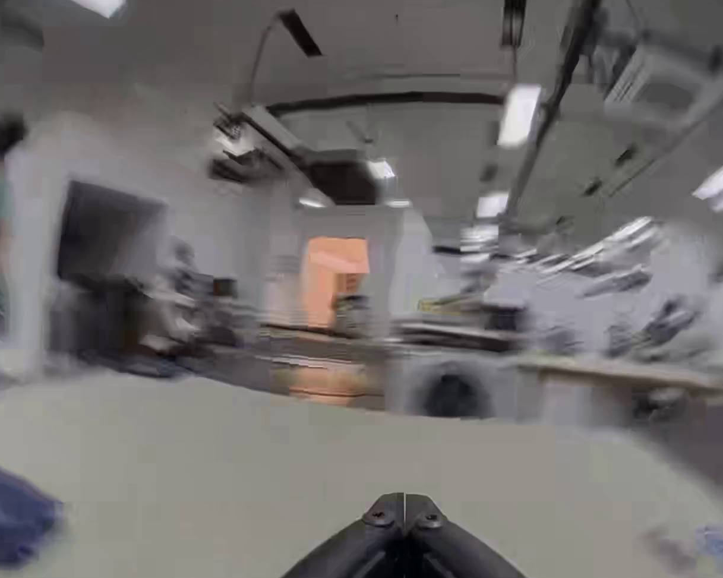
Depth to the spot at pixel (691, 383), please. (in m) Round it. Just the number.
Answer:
1.18
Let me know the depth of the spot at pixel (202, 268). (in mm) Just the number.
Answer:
5660
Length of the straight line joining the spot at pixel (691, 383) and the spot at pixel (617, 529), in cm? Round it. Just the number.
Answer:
156
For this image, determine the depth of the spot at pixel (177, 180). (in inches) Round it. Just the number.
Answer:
196
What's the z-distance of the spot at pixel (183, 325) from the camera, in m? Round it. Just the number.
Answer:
3.80
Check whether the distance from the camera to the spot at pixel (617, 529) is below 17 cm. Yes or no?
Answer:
no
